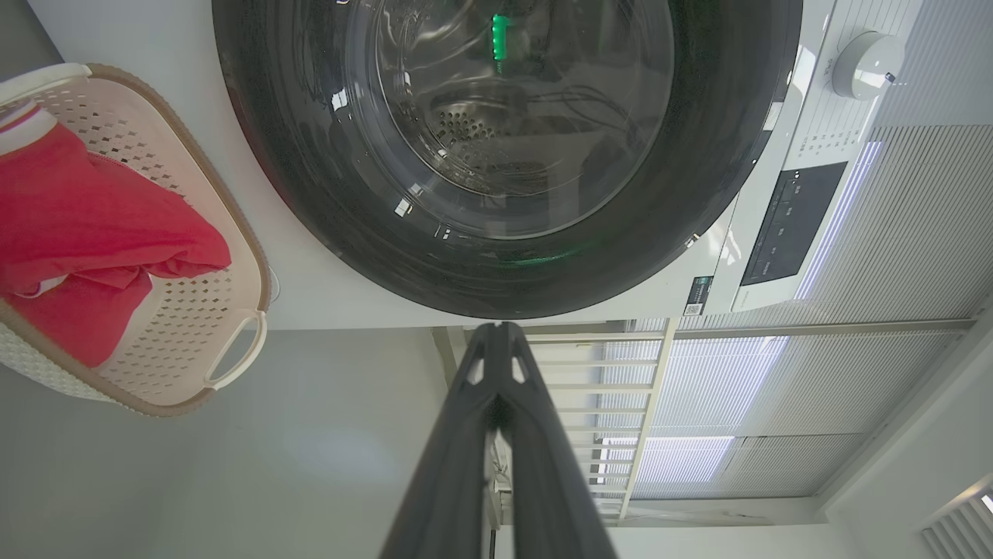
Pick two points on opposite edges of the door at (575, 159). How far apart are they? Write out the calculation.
Physical size ≈ 47.9 cm
Edges: (257, 159), (754, 159)
Size in the image = 754 - 257 = 497 px
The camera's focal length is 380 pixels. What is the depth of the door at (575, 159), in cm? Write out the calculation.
Distance from the camera = focal length × physical size / size in the image = 380 × 47.9 / 497 = 36.6 cm
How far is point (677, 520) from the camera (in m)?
2.805
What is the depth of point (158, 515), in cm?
46.9
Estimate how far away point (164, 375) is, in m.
0.400
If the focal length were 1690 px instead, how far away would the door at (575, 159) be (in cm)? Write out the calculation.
Distance from the camera = focal length × physical size / size in the image = 1690 × 47.9 / 497 = 162.9 cm
